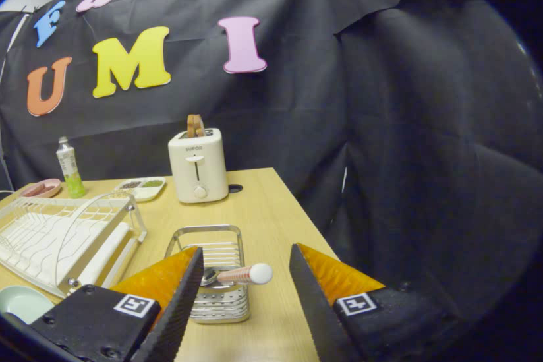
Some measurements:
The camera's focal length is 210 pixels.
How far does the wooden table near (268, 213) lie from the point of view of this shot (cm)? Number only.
41.8
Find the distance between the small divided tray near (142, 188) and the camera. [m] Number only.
0.567
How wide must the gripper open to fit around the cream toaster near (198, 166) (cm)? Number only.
12.4
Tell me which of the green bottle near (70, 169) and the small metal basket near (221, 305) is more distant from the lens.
green bottle
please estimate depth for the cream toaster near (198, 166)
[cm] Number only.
44.7
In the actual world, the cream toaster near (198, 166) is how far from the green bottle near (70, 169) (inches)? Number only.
17.3
